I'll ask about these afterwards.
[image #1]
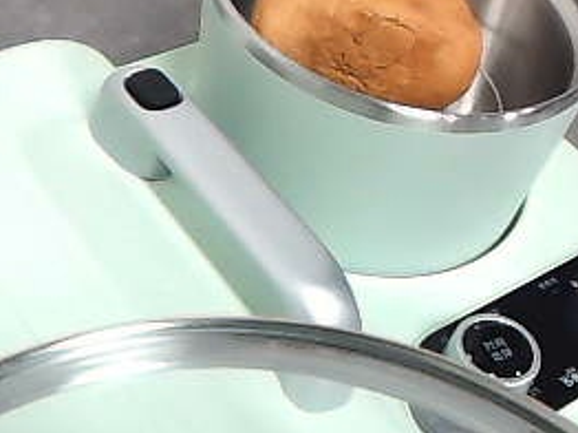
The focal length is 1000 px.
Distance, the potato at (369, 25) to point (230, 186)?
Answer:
~9.8 cm
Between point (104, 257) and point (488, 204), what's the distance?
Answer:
~14.9 cm
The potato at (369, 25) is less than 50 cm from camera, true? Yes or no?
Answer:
Yes
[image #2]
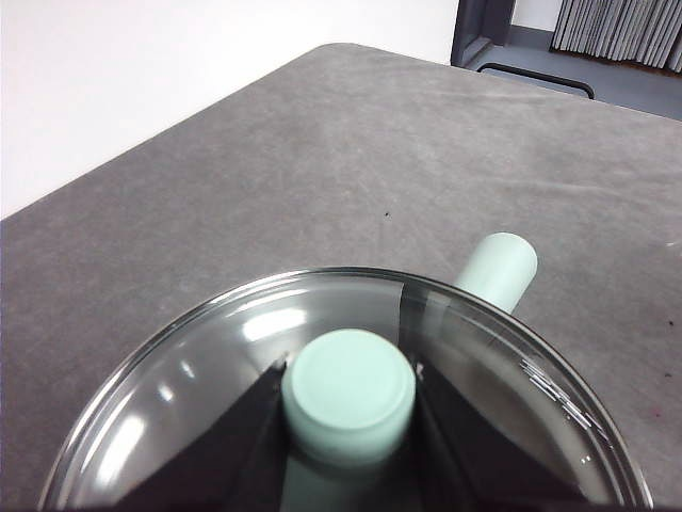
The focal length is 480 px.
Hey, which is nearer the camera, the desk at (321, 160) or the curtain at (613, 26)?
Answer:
The desk
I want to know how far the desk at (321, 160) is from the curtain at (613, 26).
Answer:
~291.2 cm
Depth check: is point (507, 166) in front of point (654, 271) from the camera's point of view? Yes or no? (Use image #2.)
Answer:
No
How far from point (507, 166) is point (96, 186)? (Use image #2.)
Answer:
~42.1 cm
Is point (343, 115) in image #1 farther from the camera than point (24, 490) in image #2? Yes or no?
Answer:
Yes
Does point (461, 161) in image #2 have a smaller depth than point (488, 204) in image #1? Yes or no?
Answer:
No
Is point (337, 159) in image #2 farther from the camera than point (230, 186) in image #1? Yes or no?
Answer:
Yes
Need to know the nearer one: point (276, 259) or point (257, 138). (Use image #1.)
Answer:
Point (276, 259)
